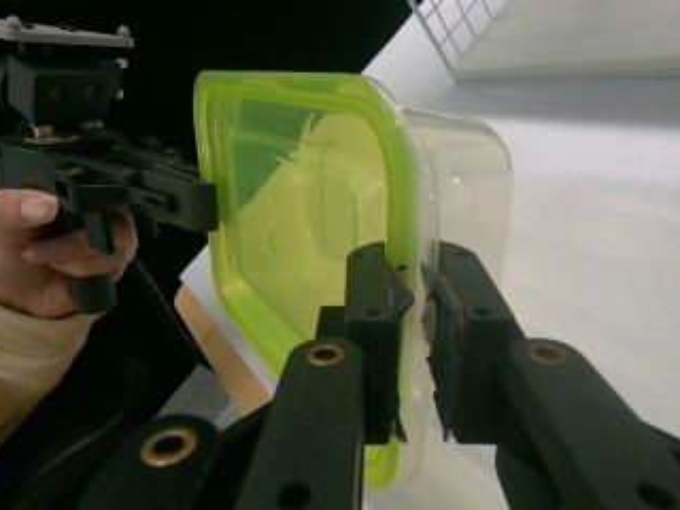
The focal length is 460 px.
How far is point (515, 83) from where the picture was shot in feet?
1.176

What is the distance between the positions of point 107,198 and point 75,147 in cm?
5.0

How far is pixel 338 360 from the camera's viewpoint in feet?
0.226

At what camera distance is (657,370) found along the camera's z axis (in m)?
0.184

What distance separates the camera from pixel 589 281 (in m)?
0.226

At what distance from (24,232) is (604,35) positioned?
0.401 metres

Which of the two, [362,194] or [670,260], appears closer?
[362,194]

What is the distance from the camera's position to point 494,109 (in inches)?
14.05

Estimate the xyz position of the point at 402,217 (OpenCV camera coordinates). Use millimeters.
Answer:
(13, -8, 98)

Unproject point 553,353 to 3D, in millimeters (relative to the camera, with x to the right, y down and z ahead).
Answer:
(32, 15, 68)

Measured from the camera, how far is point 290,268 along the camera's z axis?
21.4 centimetres

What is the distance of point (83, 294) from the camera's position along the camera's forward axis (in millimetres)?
288

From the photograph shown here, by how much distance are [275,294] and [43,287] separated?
0.180 m

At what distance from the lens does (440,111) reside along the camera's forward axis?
0.404 meters

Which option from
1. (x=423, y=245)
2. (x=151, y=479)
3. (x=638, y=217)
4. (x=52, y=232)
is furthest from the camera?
(x=52, y=232)

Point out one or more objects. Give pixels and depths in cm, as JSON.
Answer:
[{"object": "container", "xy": [313, 200], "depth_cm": 18.6}]

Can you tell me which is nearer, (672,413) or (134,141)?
(672,413)

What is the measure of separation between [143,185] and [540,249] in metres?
0.221
